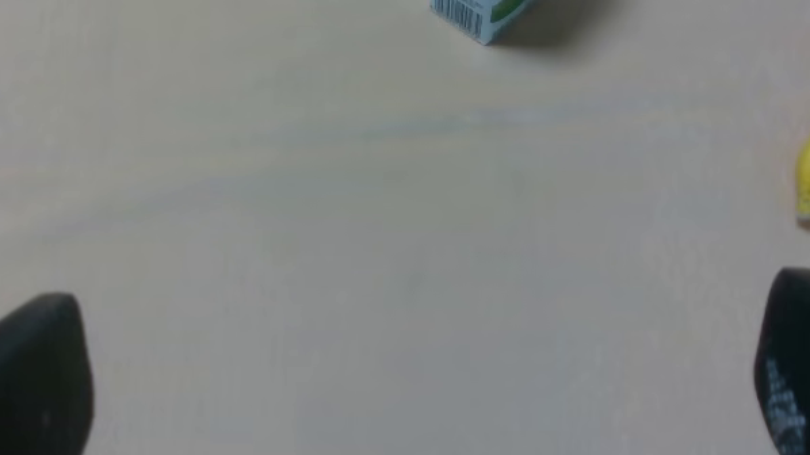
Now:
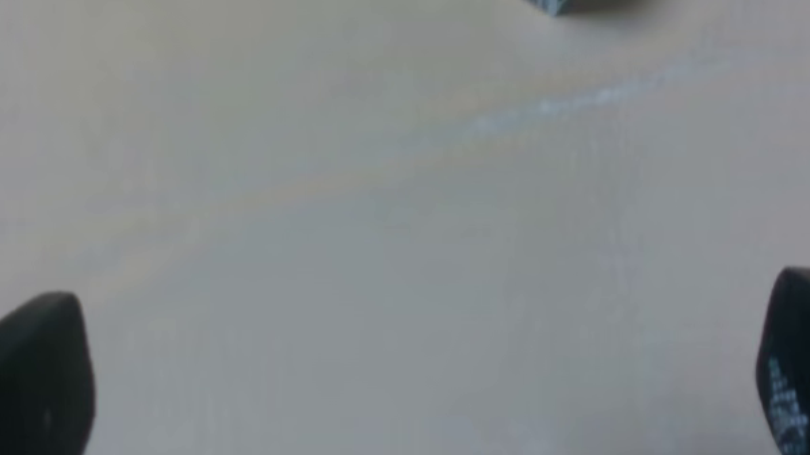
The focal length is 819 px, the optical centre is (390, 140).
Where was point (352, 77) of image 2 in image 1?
[281, 73]
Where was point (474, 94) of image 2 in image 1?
[402, 101]
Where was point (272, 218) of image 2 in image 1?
[171, 192]
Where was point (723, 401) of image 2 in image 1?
[645, 425]
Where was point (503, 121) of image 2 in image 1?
[428, 127]
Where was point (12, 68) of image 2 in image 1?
out of view
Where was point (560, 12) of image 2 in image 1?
[492, 42]
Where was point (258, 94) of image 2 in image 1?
[180, 77]
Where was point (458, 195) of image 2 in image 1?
[374, 190]
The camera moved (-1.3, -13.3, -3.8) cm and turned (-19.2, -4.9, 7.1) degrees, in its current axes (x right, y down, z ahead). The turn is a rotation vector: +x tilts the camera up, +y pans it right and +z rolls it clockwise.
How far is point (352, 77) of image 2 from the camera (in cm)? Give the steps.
Match in image 1: (281, 73)
Lens distortion: small
Without the rotation = (281, 73) rotated by (19.2, 4.9, -7.1) degrees = (320, -209)
Parallax in y = -209 - 77 = -286 px
Pixels from centre = -209 - 140 = -349 px
Depth = (focal length · move down - pixels from centre · move ahead) / parallax = (819 · (-13.3) - (-349) · (-3.8)) / (-286) = (-10892.7 - 1326.2) / (-286) = -12218.9 / (-286) = 42.7 cm
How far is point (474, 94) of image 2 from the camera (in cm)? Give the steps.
Match in image 1: (402, 101)
Lens distortion: small
Without the rotation = (402, 101) rotated by (19.2, 4.9, -7.1) degrees = (453, -196)
Parallax in y = -196 - 94 = -290 px
Pixels from centre = -196 - 140 = -336 px
Depth = (focal length · move down - pixels from centre · move ahead) / parallax = (819 · (-13.3) - (-336) · (-3.8)) / (-290) = (-10892.7 - 1276.8) / (-290) = -12169.5 / (-290) = 42.0 cm
